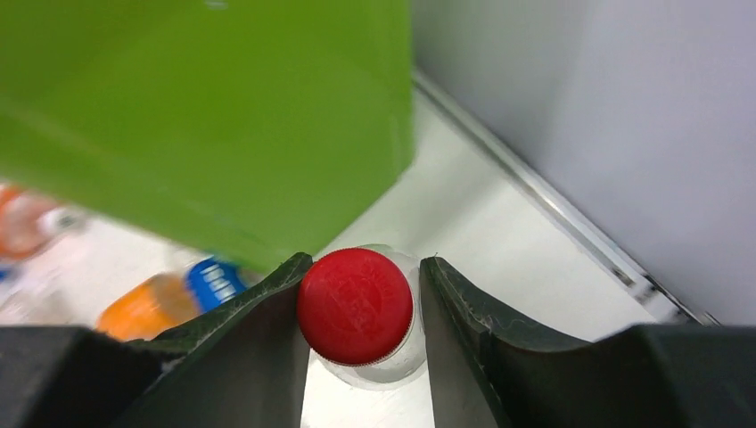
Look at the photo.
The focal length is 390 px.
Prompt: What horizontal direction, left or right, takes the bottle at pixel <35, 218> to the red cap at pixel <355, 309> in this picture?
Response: right

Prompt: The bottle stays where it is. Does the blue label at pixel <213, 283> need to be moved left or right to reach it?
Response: left

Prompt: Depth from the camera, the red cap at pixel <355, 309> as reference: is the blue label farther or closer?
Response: farther

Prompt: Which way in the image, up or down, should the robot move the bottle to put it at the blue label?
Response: down

